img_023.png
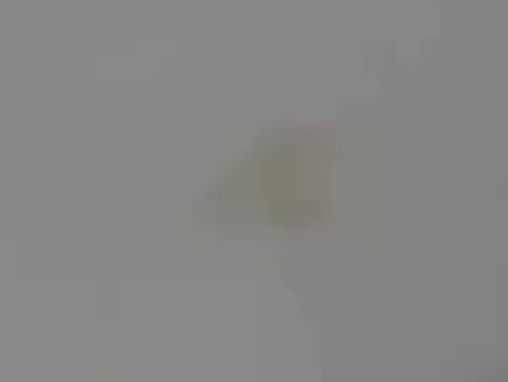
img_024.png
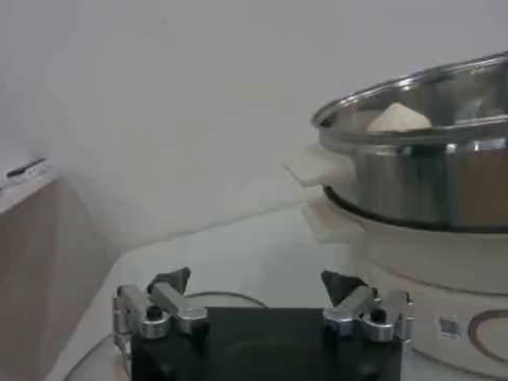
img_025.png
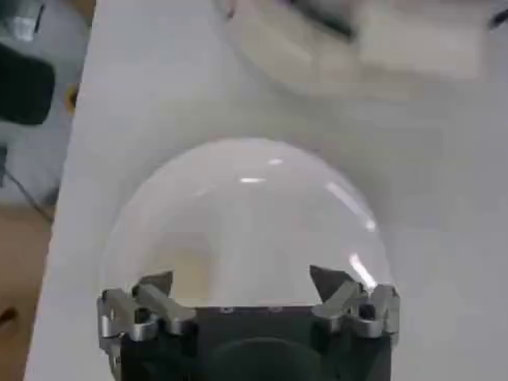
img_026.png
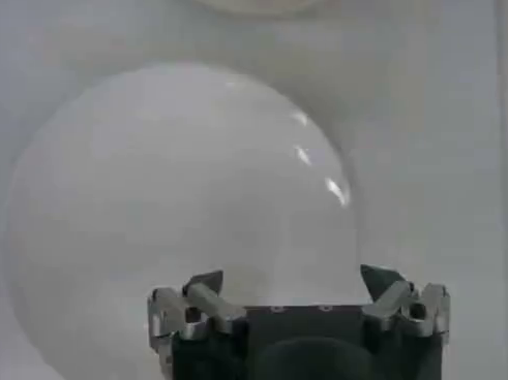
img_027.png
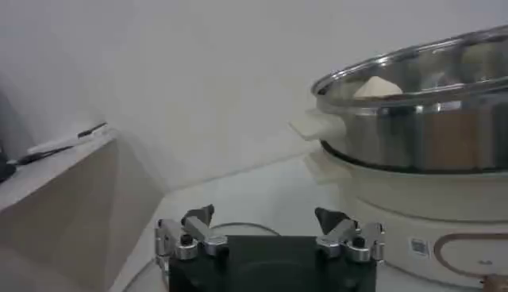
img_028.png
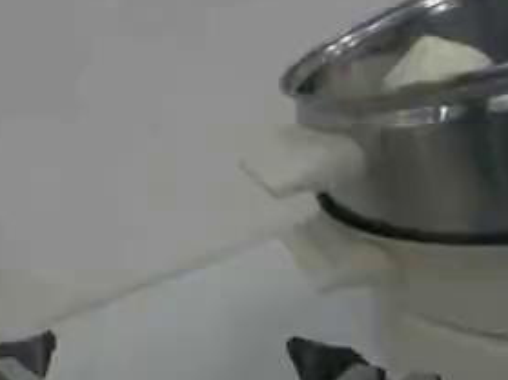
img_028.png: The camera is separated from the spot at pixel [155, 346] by 0.598 meters.
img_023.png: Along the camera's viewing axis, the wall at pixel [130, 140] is 0.570 meters out.
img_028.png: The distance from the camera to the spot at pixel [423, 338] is 0.331 meters.
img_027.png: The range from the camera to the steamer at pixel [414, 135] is 0.214 meters.
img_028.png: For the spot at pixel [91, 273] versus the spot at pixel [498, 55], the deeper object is the spot at pixel [91, 273].
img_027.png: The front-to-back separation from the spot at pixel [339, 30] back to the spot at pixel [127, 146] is 0.114 meters.
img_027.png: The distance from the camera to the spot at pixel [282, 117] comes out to 0.678 meters.
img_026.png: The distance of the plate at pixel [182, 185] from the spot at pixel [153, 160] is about 0.035 meters.
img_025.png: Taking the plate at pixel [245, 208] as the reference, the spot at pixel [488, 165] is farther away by 0.060 meters.
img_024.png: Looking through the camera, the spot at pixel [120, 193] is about 0.702 meters away.
